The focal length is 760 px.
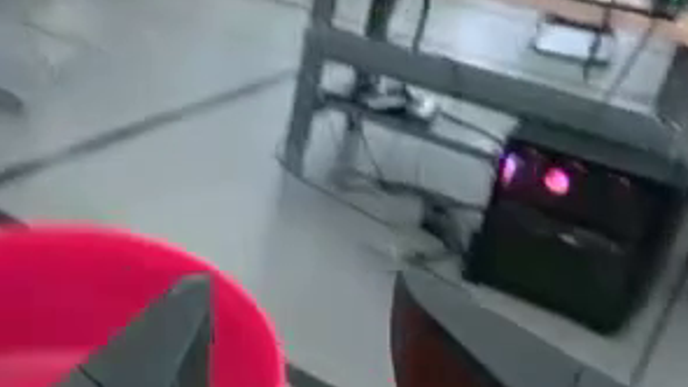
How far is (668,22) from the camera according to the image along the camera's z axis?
2227 mm

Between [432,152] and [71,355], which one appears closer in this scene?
[71,355]

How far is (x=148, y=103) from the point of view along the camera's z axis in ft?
10.074

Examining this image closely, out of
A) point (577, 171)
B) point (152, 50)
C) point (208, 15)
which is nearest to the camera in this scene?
point (577, 171)

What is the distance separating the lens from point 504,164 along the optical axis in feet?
7.364

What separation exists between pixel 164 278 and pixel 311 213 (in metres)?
2.285

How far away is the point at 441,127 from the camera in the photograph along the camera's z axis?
2761 millimetres

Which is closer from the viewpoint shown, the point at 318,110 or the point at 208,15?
the point at 318,110

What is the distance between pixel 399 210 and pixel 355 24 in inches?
33.23

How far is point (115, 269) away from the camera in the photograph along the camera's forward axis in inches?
9.22

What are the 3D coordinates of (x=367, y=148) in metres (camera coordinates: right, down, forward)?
(0.076, -0.176, 2.960)

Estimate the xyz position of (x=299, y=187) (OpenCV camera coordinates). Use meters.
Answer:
(-0.165, -0.021, 2.659)

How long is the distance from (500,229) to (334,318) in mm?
597

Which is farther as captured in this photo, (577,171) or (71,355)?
(577,171)

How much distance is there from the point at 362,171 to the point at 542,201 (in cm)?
74.7

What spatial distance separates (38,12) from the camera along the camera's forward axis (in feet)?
12.688

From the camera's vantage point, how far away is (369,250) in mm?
2386

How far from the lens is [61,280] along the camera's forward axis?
0.754 ft

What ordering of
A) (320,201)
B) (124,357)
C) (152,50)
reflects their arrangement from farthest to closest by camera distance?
(152,50) → (320,201) → (124,357)

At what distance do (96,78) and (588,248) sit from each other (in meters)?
2.110

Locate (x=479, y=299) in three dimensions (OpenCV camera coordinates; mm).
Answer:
(380, 308, 2305)

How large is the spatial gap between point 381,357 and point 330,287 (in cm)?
29.2

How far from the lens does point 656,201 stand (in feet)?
7.023
